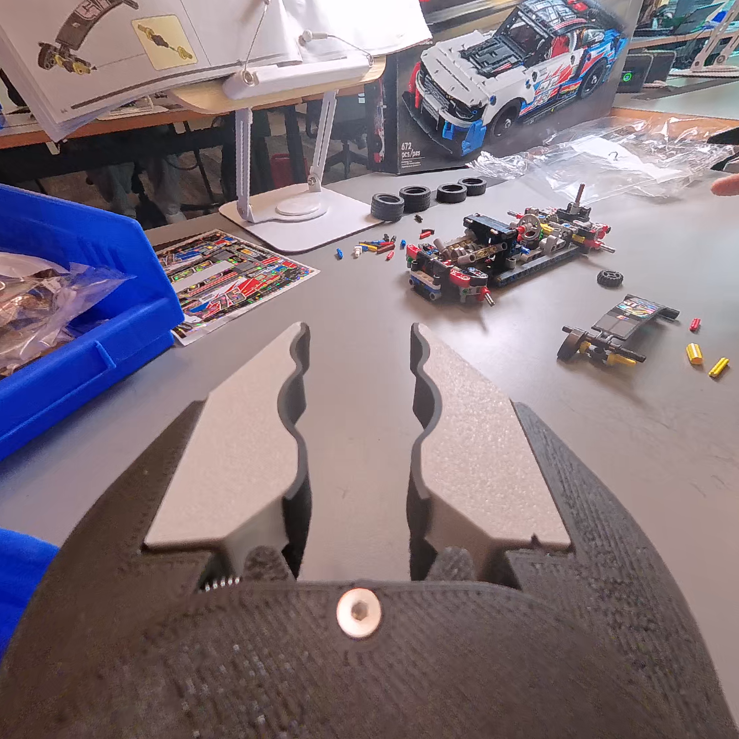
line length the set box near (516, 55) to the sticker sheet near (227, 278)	561 millimetres
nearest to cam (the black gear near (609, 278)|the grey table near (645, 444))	The grey table
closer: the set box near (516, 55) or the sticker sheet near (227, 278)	The sticker sheet
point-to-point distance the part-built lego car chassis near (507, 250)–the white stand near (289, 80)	275 millimetres
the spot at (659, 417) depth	240 millimetres
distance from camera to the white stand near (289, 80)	359 millimetres
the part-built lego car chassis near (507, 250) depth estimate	349 millimetres
